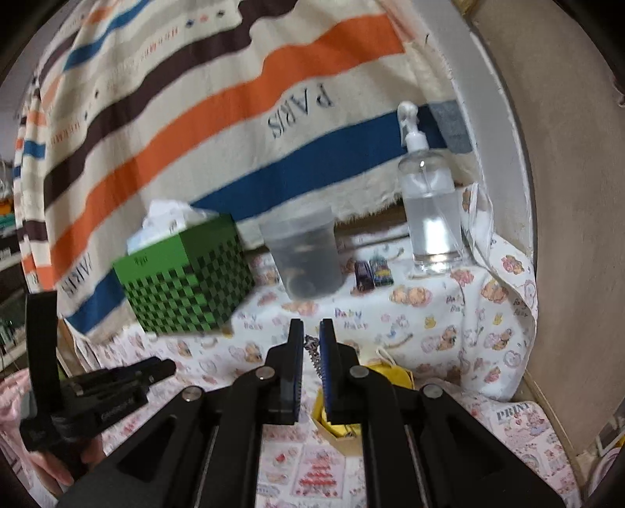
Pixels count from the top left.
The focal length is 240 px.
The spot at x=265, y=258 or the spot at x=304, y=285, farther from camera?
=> the spot at x=265, y=258
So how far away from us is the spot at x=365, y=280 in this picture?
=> about 11.3 inches
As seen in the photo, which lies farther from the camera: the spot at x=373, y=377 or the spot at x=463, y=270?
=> the spot at x=463, y=270
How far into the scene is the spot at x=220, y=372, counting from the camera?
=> about 13.3 inches
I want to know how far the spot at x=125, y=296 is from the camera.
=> about 14.2 inches
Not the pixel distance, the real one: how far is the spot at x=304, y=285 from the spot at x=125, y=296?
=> about 14.2 inches
